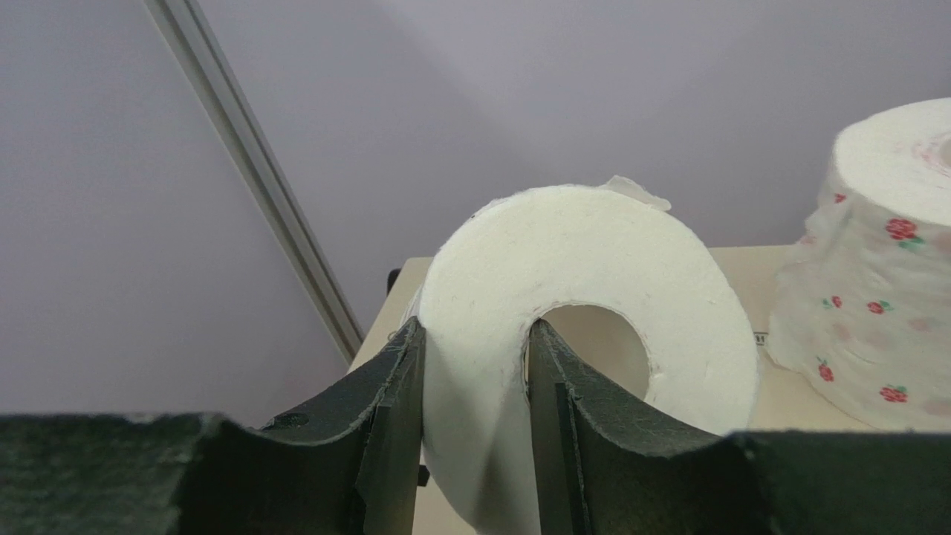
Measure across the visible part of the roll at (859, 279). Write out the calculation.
True size ≈ 14.0 cm
Endpoints: (859, 122), (859, 419)
Size in the image = 419 − 122 = 297 px
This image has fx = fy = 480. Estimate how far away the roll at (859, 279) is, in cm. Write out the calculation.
Depth = focal length × true size / size in the image = 480 × 14.0 / 297 = 22.6 cm
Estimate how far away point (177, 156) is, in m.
0.445
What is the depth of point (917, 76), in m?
0.463
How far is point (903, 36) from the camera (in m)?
0.444
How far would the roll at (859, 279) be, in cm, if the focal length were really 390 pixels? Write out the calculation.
Depth = focal length × true size / size in the image = 390 × 14.0 / 297 = 18.4 cm
